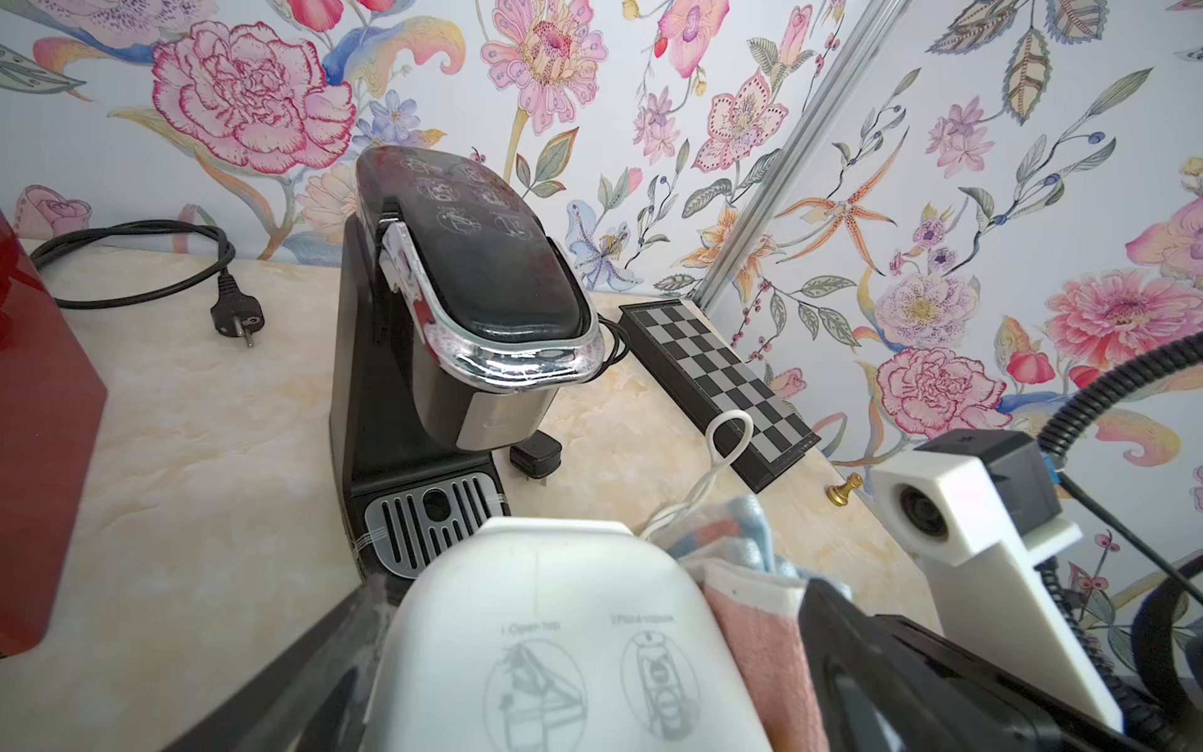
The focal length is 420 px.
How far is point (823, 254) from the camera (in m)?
0.741
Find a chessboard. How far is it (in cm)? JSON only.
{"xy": [691, 361], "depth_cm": 62.8}
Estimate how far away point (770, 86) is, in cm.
66.4
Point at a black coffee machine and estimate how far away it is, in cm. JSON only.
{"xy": [470, 330], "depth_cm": 18.2}
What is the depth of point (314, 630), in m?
0.076
